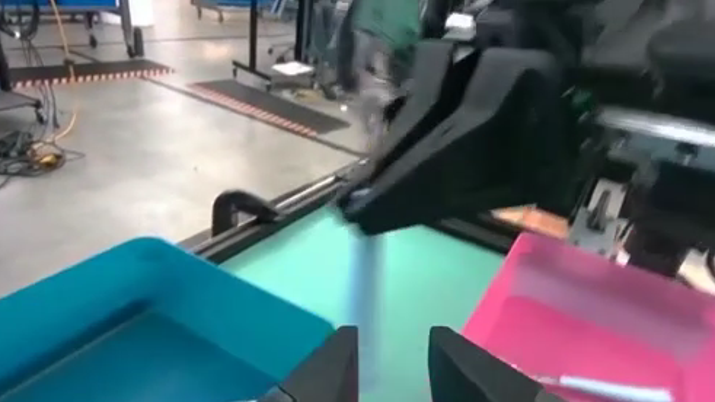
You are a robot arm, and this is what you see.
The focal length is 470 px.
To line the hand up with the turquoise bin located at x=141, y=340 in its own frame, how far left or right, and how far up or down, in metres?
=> 0.173 m to the left, 0.124 m down
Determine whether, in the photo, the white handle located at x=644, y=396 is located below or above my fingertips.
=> Below
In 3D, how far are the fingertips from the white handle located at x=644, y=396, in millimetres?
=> Approximately 348 mm
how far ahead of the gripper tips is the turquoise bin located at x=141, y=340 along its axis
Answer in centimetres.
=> Approximately 22.3 cm
